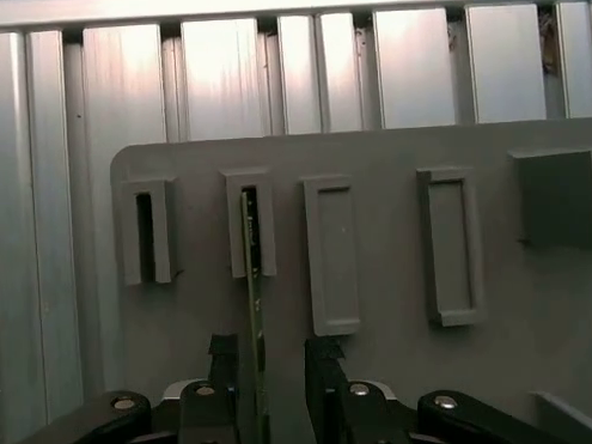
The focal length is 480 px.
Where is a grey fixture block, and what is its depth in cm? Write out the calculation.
Position in the image: (572, 189)
Edges: (570, 151), (574, 246)
Size in pixels = sqrt((574 - 570)**2 + (246 - 151)**2) = 95 px
True size ~ 3.3 cm
Depth = focal length * true size / size in pixels = 480 * 3.3 / 95 = 16.7 cm
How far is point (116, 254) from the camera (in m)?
0.185
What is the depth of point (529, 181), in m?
0.181
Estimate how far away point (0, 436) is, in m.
0.185
